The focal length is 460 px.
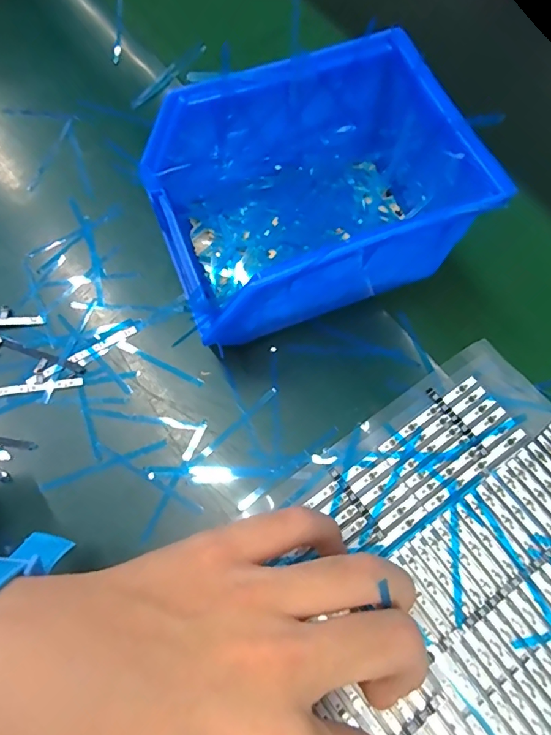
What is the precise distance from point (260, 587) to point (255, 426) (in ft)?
0.286

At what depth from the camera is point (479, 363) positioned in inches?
9.54

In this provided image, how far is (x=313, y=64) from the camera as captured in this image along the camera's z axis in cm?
21.7

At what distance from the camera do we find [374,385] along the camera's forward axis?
0.236 meters

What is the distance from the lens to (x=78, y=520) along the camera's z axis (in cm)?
21.3

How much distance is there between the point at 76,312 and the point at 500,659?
0.847 feet

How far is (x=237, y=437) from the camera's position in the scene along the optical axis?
0.228m

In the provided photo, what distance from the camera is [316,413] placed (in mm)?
232

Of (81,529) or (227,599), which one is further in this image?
(81,529)

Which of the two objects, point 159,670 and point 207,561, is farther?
point 207,561

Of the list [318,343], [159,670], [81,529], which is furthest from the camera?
[318,343]

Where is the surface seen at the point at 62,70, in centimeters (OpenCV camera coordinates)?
(-14.7, -20.5, 32.0)

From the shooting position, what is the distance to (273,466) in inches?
8.78

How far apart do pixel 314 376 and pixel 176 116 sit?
0.140m

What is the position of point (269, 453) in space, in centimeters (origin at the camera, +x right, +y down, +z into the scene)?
(-0.3, 4.2, 22.5)

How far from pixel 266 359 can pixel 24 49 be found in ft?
0.956

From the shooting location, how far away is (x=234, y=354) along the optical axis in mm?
240

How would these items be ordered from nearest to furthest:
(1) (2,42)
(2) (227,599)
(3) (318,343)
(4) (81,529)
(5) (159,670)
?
1. (5) (159,670)
2. (2) (227,599)
3. (4) (81,529)
4. (3) (318,343)
5. (1) (2,42)

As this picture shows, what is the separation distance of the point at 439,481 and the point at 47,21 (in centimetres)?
40.4

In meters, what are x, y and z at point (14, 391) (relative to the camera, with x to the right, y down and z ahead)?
(-0.132, 0.012, 0.235)

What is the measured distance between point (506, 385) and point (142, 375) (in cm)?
18.7

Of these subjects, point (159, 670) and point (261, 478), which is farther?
point (261, 478)

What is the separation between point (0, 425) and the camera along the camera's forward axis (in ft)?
0.754
